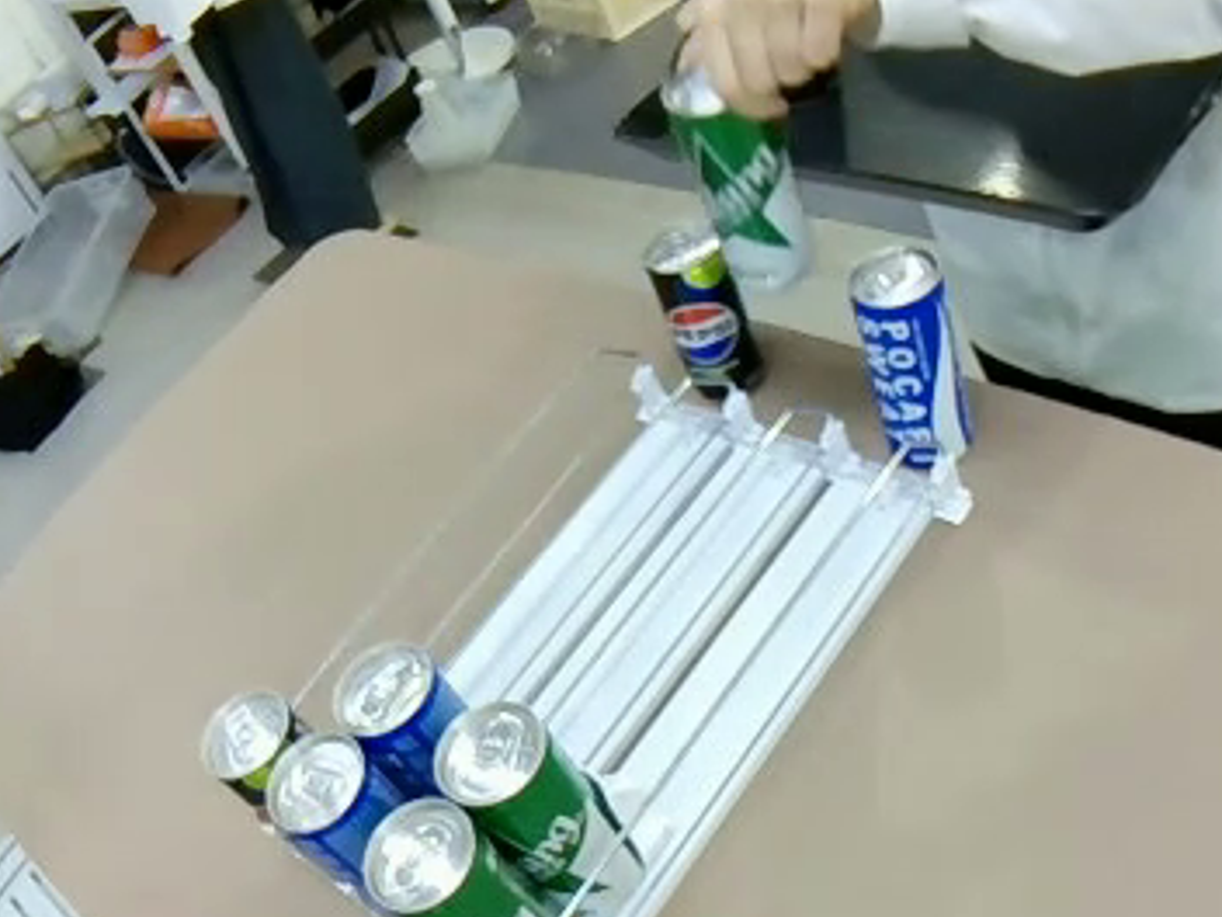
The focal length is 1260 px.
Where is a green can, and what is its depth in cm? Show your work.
Pixel: (505, 765)
Opposite edges: (505, 845), (580, 773)
Size in the image = sqrt((580 - 505)^2 + (845 - 773)^2) = 104 px
Physical size ≈ 4.6 cm
Depth = focal length * physical size / size in the image = 1260 * 4.6 / 104 = 55.7 cm
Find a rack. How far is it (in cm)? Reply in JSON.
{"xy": [696, 554], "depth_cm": 74.3}
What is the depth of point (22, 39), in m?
3.409
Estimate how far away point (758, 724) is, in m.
0.659
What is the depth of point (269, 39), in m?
2.124
